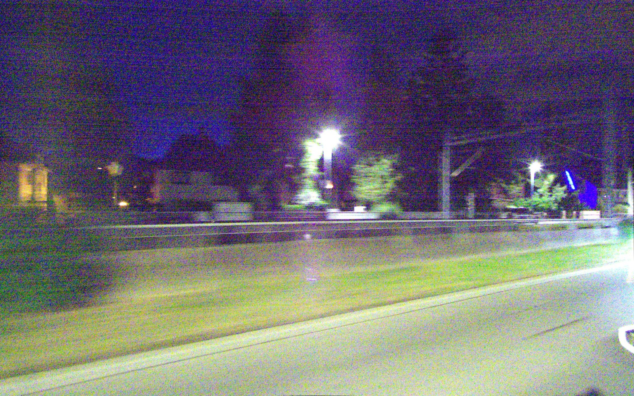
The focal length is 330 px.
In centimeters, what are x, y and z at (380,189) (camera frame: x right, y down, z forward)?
(503, -82, 2660)

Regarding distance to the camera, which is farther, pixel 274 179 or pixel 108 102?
pixel 274 179

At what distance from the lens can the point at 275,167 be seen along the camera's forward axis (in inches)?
871

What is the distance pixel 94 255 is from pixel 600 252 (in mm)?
12100

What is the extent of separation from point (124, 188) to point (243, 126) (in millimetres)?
9996

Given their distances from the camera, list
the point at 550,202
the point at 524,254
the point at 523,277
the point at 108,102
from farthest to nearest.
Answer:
the point at 550,202 → the point at 524,254 → the point at 523,277 → the point at 108,102

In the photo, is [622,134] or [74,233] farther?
[622,134]

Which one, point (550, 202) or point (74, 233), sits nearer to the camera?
point (74, 233)

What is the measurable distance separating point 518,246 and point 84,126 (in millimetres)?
10664

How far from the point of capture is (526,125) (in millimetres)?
16233

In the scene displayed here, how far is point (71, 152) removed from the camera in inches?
169

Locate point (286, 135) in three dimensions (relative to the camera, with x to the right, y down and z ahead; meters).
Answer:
(-2.09, -3.92, 20.29)

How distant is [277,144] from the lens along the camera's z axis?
21.6m

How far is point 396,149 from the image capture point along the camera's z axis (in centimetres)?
2623

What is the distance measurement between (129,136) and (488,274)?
41.2 feet

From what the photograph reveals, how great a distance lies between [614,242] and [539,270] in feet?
24.5

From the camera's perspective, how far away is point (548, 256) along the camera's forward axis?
27.9ft

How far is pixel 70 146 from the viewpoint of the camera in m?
4.25

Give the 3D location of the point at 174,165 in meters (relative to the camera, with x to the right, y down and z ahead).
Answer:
(-15.03, -3.47, 33.69)

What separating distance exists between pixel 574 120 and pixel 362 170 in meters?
15.3

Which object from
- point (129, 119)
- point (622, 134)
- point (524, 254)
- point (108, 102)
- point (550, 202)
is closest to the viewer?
point (108, 102)

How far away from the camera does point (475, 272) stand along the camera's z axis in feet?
21.5

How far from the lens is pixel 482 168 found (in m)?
33.7
